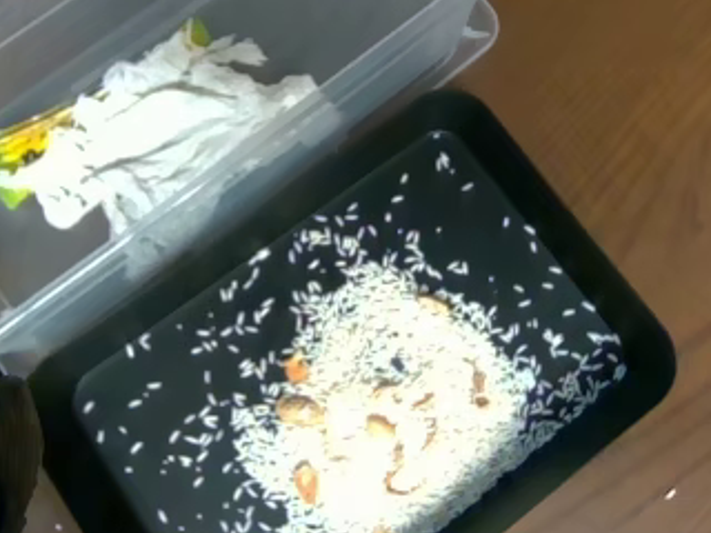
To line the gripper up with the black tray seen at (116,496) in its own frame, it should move 13.5 cm left and 22.1 cm down.
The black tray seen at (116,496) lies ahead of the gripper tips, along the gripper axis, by 18.8 cm.
